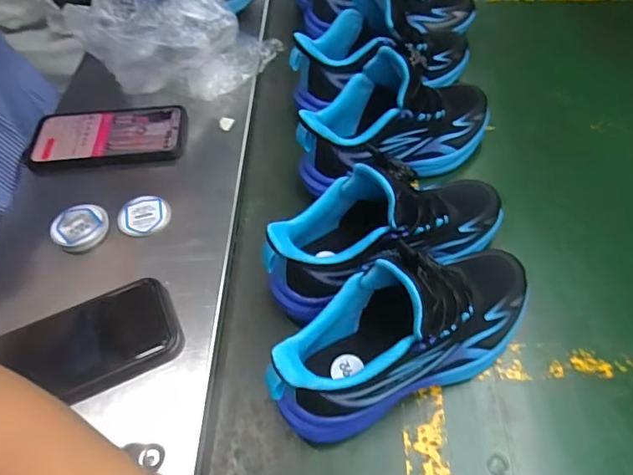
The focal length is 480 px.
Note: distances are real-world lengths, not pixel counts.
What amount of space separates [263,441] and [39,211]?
36.7 cm

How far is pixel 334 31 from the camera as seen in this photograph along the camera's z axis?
583 mm

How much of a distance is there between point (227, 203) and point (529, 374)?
341mm

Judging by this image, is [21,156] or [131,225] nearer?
[131,225]

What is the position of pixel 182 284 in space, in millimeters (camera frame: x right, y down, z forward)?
(-123, 44, 459)

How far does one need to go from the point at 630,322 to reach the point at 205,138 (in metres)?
0.516

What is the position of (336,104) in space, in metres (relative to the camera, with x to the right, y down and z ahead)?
(0.021, -0.135, 0.494)

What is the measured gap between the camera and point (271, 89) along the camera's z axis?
0.628 metres

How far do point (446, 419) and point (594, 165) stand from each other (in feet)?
1.161

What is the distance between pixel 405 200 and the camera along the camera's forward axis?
385 millimetres

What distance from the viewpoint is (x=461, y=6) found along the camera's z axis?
2.203 feet

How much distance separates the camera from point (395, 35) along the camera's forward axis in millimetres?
525

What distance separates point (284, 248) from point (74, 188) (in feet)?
1.041

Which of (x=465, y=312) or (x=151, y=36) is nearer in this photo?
(x=465, y=312)

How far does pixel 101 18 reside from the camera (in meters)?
0.552

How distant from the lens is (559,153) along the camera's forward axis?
55.1cm

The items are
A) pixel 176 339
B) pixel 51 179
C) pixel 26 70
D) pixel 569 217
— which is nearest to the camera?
pixel 176 339

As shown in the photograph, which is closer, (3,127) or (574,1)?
(3,127)

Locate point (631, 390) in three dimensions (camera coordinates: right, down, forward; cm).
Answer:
(27.0, 13.1, 39.4)

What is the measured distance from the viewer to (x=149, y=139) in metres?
0.566

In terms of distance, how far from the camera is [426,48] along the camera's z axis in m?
0.591

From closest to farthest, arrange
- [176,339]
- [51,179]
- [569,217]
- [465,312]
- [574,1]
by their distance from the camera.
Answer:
[465,312], [176,339], [569,217], [51,179], [574,1]

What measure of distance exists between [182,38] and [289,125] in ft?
0.557
